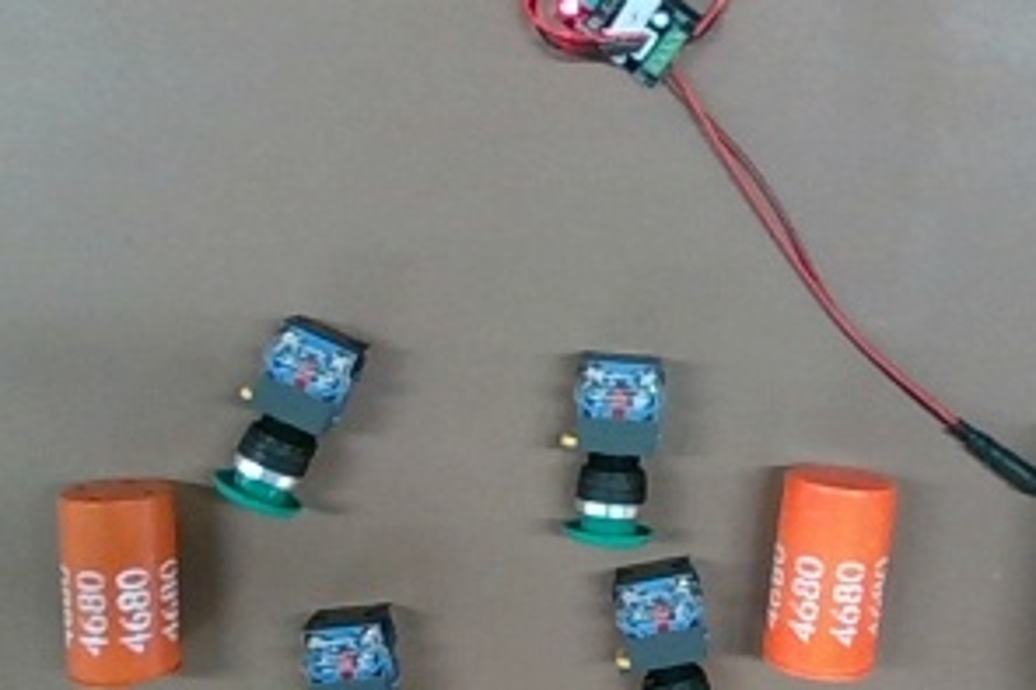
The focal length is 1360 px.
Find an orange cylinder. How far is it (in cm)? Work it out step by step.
Position in the image: (838, 513)
Edges: (814, 679), (844, 471)
Size in the image = √((844 - 814)² + (679 - 471)²) = 210 px
Actual size ≈ 8.5 cm
Depth = focal length · actual size / size in the image = 1360 · 8.5 / 210 = 55.0 cm
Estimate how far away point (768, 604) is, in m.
0.592
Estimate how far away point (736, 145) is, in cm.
55.9
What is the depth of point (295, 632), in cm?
59.2
